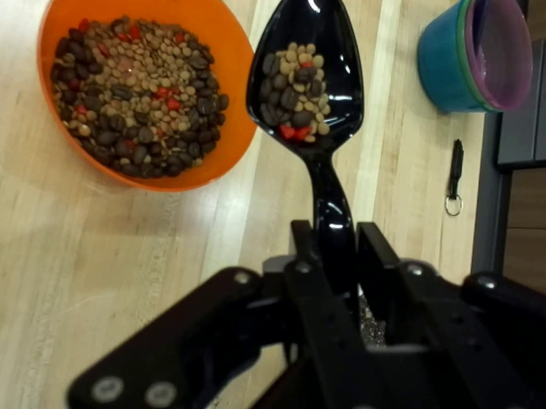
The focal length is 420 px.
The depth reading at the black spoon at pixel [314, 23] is 16.8cm.
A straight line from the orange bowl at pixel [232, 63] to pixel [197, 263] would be 12.8cm long.
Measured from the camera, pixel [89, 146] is 21.5cm away.
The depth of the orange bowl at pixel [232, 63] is 25.3cm.
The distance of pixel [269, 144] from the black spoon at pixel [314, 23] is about 14.6cm.
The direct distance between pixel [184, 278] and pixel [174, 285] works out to 0.8cm.
